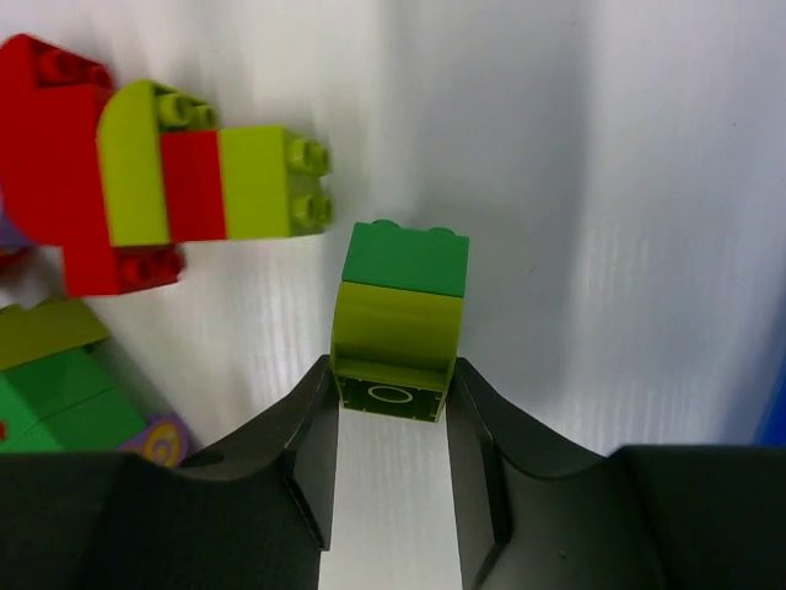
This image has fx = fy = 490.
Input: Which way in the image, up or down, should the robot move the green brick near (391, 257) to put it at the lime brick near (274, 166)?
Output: Up.
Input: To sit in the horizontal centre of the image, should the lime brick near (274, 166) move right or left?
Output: Right.
